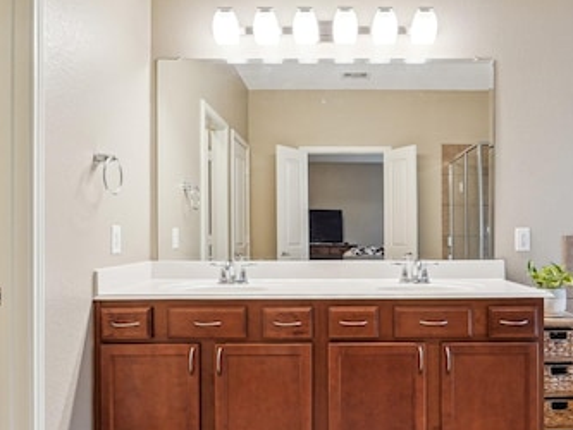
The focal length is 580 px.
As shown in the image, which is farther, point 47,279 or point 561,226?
point 561,226

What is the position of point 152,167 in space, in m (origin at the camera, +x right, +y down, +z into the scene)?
(-0.66, -0.23, 2.94)

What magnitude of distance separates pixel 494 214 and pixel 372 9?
46.7 inches

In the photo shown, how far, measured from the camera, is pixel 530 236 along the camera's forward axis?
9.11 feet

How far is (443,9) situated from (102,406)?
2388mm

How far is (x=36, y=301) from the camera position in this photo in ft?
6.20

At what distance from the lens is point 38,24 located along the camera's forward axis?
1926 millimetres

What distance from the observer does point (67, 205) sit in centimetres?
211

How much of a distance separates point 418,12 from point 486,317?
1.50m

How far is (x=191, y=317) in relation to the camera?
2326 mm

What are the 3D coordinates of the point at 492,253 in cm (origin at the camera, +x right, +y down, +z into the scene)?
(103, 19, 279)

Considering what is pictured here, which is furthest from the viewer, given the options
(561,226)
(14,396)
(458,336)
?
(561,226)

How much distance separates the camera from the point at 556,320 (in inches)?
96.1

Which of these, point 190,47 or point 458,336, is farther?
point 190,47

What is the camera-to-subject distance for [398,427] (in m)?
2.23

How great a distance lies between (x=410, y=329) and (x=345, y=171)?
3.05ft

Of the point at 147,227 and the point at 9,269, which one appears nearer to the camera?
the point at 9,269

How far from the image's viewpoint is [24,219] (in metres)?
1.88

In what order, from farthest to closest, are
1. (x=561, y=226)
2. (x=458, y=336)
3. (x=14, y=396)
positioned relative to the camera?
(x=561, y=226), (x=458, y=336), (x=14, y=396)

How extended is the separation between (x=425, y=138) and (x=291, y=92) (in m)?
0.71

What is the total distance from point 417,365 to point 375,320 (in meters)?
0.24

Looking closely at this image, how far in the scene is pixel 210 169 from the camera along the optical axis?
2.93 m

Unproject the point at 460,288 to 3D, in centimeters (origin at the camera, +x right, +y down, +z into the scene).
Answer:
(76, 32, 246)
